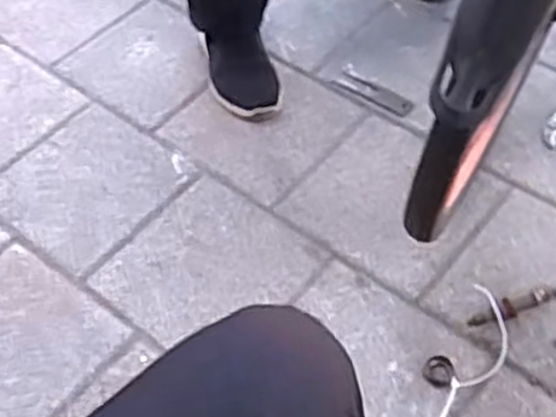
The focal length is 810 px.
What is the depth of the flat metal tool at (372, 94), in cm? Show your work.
Edge pixels: (338, 74), (409, 113)
True size across the view ≈ 13.1 cm
Size in the image = √((409 − 338)² + (113 − 74)²) = 81 px
Distance from the camera = focal length × true size / size in the image = 810 × 13.1 / 81 = 131.0 cm
